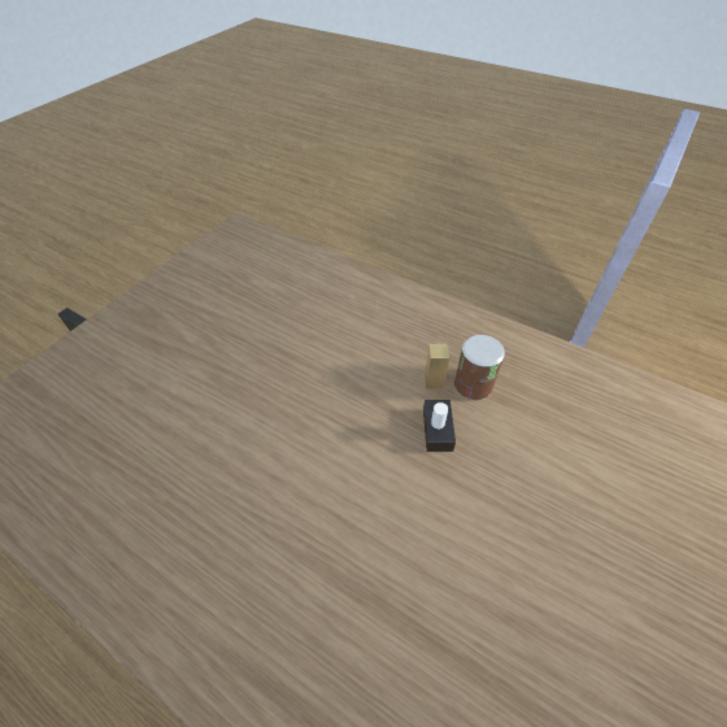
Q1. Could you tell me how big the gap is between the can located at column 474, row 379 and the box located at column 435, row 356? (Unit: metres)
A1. 0.02

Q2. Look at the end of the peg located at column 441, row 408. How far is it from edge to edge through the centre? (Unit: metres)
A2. 0.02

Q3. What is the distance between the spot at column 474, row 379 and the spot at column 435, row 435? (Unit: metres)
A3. 0.13

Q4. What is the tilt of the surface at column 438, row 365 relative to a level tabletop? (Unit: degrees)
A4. 89

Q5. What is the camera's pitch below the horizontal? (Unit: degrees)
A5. 51

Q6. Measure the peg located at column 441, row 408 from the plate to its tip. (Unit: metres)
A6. 0.05

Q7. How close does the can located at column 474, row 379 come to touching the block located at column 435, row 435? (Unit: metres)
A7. 0.04

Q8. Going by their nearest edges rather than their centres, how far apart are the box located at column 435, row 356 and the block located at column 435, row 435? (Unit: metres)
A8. 0.05

